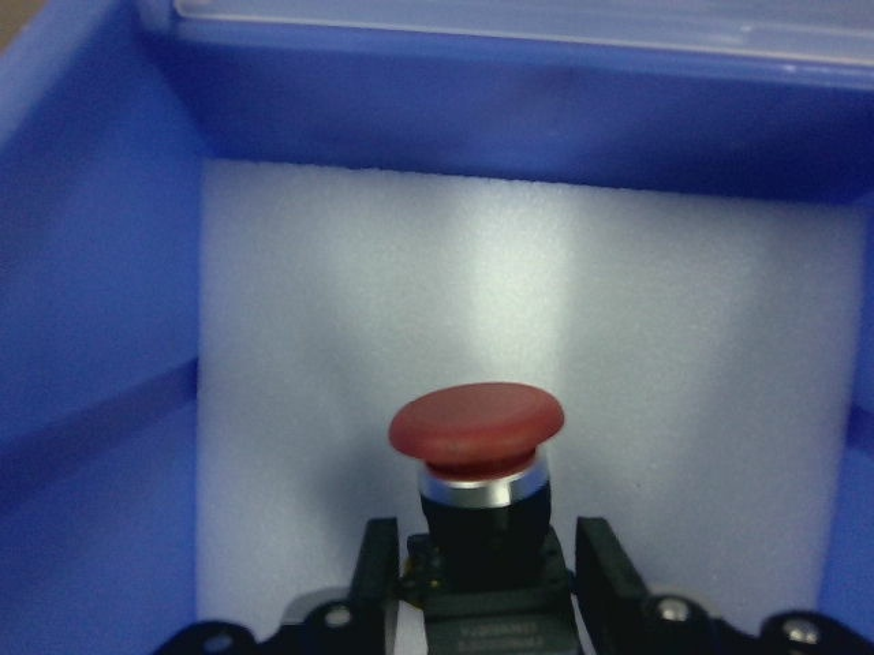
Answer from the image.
Input: Toward which side of the frame must the white foam at (687, 324) be moved to get to the red-capped button at (471, 430)? Say left or right.
Output: Left
Input: In image coordinates, must the red-capped button at (471, 430) move up or down to reach the white foam at (687, 324)?
Output: Up
